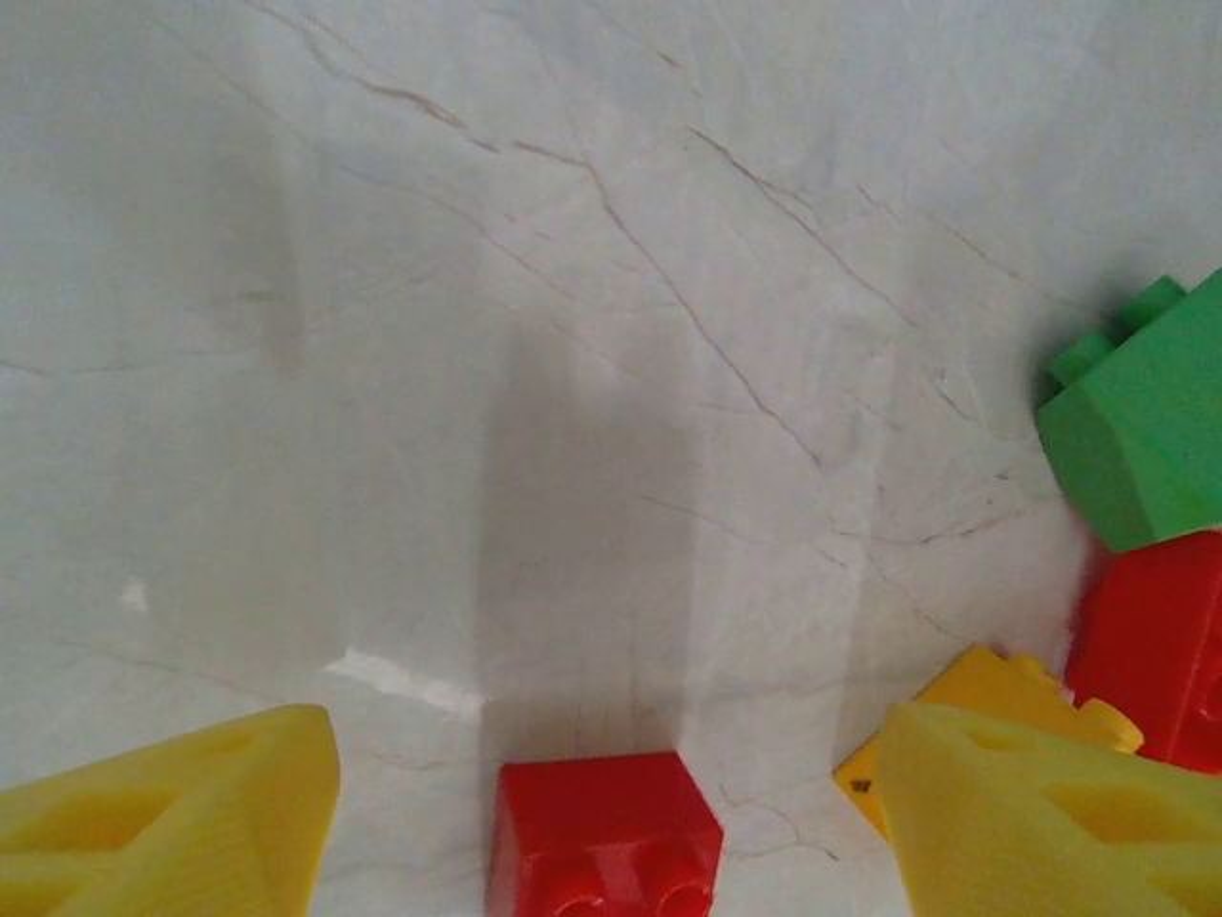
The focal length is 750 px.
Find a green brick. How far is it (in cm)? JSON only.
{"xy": [1137, 421], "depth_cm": 11.5}
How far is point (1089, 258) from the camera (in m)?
0.13
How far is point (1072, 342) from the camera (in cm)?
13.0
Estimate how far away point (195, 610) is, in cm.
10.0
